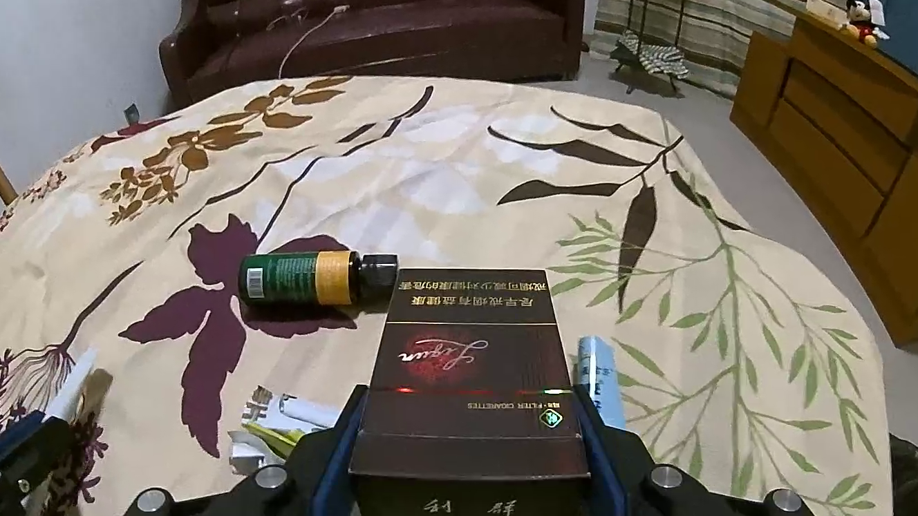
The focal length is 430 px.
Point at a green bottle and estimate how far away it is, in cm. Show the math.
Pixel: (312, 278)
Edges: (318, 251), (318, 308)
Size in pixels = 308 - 251 = 57 px
Actual size ~ 2.3 cm
Distance from the camera = focal length * actual size / size in pixels = 430 * 2.3 / 57 = 17.4 cm
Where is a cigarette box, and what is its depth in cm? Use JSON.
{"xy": [468, 397], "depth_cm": 10.4}
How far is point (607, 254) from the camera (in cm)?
19.8
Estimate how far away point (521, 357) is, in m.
0.116
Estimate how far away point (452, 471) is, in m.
0.085
